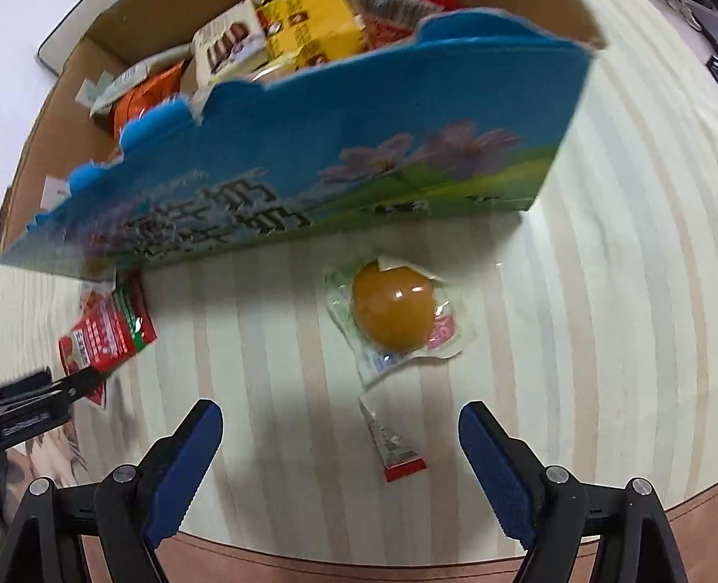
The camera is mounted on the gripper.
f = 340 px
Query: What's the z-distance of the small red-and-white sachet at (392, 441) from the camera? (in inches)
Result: about 6.2 in
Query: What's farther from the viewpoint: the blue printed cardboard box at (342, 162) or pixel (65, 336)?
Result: pixel (65, 336)
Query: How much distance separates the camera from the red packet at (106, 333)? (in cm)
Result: about 21.6 cm
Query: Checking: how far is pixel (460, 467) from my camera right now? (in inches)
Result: about 5.8 in
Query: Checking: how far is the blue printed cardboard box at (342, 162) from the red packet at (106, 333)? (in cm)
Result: about 24.1 cm
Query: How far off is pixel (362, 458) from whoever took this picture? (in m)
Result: about 0.160 m
